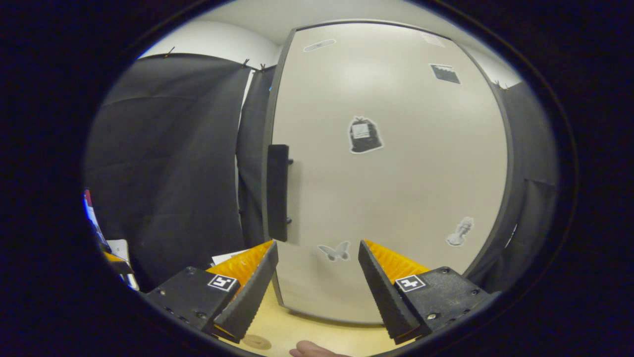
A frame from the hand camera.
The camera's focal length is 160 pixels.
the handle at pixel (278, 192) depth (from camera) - 7.4 in.
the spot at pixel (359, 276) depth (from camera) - 7.7 in.
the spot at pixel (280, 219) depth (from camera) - 7.7 in.
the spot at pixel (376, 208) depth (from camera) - 6.9 in.
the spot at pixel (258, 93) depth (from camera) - 29.2 in.
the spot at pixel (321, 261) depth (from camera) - 8.5 in.
